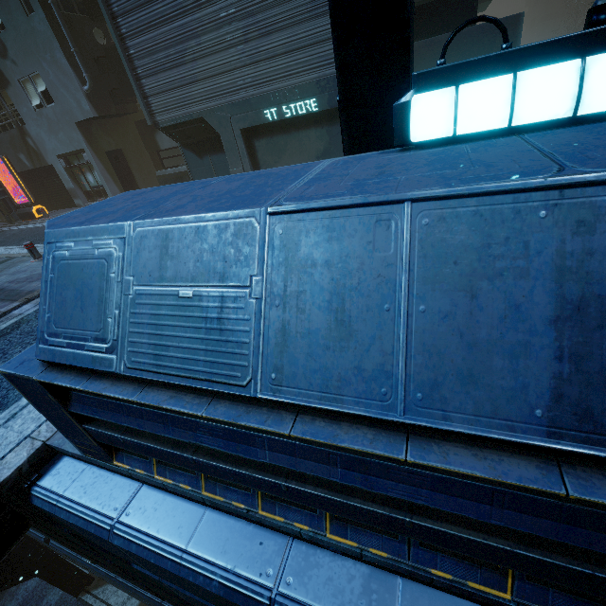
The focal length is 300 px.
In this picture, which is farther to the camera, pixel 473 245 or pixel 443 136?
pixel 443 136

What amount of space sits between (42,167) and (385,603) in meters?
24.8

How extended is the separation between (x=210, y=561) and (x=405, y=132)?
10.7 feet

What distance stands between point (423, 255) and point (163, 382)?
1.52 m

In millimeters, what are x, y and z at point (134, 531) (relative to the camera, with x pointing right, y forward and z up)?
(-1348, 2430, -1834)

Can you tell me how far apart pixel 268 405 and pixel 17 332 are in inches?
254

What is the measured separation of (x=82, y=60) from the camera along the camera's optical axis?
46.8ft

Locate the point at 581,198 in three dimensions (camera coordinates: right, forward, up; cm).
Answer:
(94, 102, 35)

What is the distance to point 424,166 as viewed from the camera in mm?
1573

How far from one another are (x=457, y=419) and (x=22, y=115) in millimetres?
24065

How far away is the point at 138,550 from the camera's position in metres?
2.37

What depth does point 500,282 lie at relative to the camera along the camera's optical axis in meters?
1.10

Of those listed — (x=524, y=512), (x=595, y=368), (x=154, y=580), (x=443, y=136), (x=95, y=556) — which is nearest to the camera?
(x=595, y=368)

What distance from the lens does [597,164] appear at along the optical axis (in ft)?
3.56

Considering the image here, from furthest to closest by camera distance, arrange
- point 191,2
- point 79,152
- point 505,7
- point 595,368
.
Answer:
1. point 505,7
2. point 79,152
3. point 191,2
4. point 595,368

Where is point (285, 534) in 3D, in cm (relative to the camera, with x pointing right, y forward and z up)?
(-13, 220, -168)

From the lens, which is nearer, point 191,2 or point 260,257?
point 260,257

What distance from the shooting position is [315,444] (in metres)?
1.53

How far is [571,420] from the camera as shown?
3.29 ft

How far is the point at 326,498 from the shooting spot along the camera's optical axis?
1664mm

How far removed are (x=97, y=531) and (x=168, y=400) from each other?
6.24 ft

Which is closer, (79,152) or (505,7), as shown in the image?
(79,152)

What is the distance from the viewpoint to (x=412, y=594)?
182 cm
